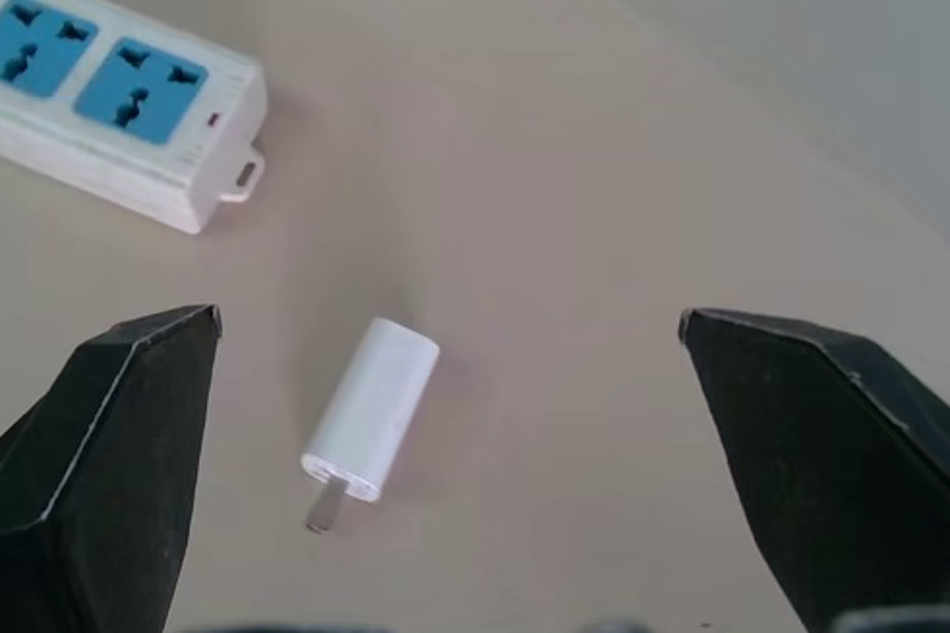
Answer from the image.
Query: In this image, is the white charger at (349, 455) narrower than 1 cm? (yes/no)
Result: no
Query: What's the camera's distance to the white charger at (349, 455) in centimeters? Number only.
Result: 20.6
